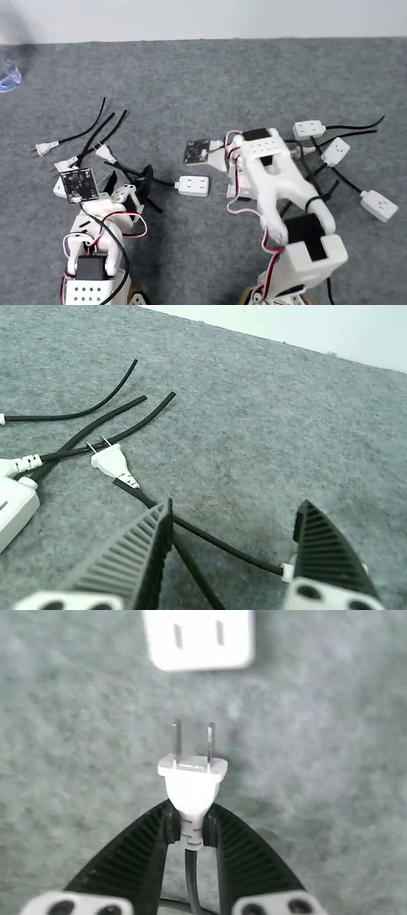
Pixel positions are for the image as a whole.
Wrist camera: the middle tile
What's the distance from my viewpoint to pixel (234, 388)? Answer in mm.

About 269mm.

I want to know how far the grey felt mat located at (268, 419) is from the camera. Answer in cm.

About 25.4cm.

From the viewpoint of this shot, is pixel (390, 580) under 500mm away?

Yes.

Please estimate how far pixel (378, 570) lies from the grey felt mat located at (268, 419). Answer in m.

About 0.140m.

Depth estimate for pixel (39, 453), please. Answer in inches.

About 7.3in.

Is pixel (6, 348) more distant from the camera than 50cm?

No.

